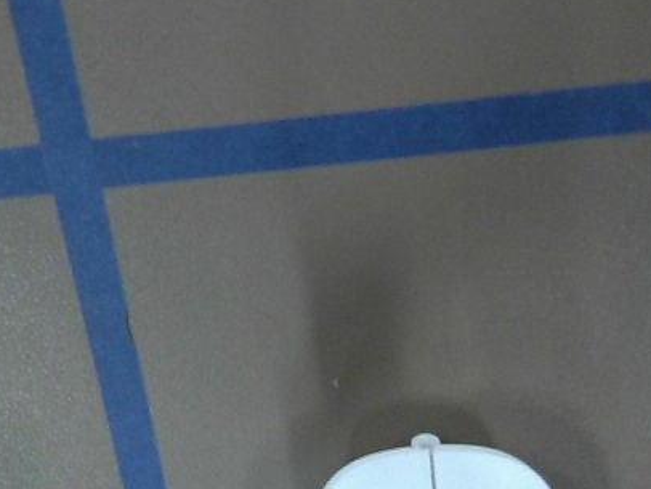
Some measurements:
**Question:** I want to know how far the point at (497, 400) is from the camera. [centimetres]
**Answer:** 16.6 cm

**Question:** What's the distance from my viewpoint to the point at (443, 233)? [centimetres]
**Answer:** 15.5 cm

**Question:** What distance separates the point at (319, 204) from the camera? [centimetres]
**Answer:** 15.4 cm

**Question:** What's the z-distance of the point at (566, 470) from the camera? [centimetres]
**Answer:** 17.2 cm

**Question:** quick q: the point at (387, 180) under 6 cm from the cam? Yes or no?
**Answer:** no

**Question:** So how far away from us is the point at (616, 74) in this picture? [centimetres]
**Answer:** 14.3 cm

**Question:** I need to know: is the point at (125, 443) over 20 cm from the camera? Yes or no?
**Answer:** no

